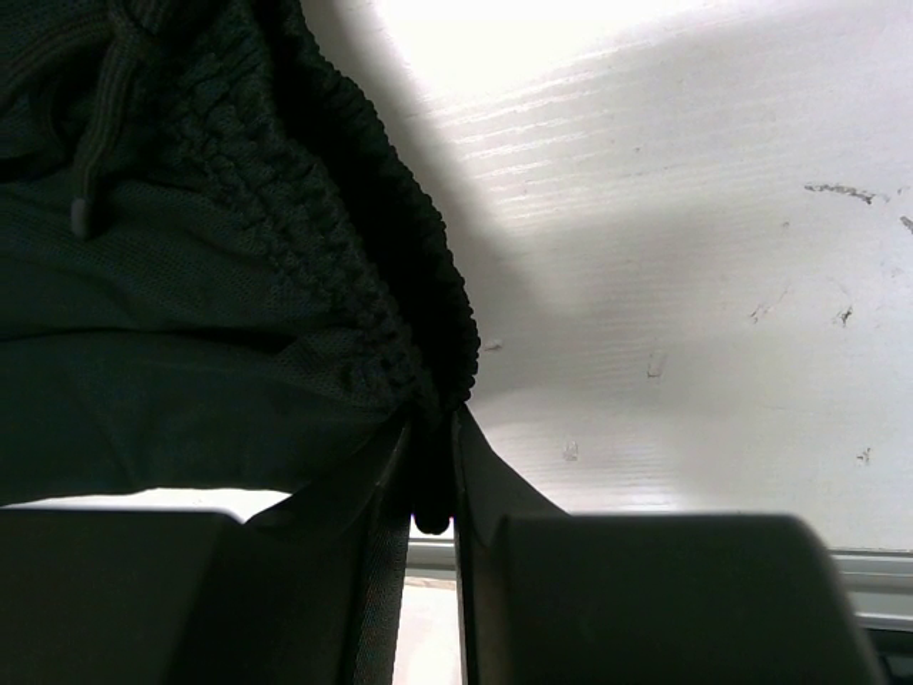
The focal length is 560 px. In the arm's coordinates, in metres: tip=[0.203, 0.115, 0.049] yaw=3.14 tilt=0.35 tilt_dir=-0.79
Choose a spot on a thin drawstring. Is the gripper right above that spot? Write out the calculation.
Thin drawstring: at (90, 159)
Going straight down, the gripper lands at: (433, 413)
Error right in the picture ≈ -0.110 m
Error up in the picture ≈ 0.051 m
Picture right, in the arm's axes = (cos(yaw), sin(yaw)) = (cos(3.14), sin(3.14)) = (-1.000, 0.002)
Picture up, in the arm's axes = (-sin(yaw), cos(yaw)) = (-0.002, -1.000)
Move = error right × picture right + error up × picture up = -0.110 × (-1.000, 0.002) + 0.051 × (-0.002, -1.000) = (0.110, -0.051) m
Goal = tip + move = (0.203, 0.115) + (0.110, -0.051) = (0.313, 0.064) m
Length of the move = √(0.110² + (-0.051)²) = 0.121 m
Lined up (within 0.02 m)? 0.121 ≥ 0.02, so no
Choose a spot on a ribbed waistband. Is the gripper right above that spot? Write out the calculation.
Ribbed waistband: at (358, 273)
Going straight down, the gripper lands at: (433, 413)
Error right in the picture ≈ -0.024 m
Error up in the picture ≈ 0.031 m
Picture right, in the arm's axes = (cos(yaw), sin(yaw)) = (cos(3.14), sin(3.14)) = (-1.000, 0.002)
Picture up, in the arm's axes = (-sin(yaw), cos(yaw)) = (-0.002, -1.000)
Move = error right × picture right + error up × picture up = -0.024 × (-1.000, 0.002) + 0.031 × (-0.002, -1.000) = (0.024, -0.031) m
Goal = tip + move = (0.203, 0.115) + (0.024, -0.031) = (0.227, 0.084) m
Length of the move = √(0.024² + (-0.031)²) = 0.039 m
Lined up (within 0.02 m)? 0.039 ≥ 0.02, so no
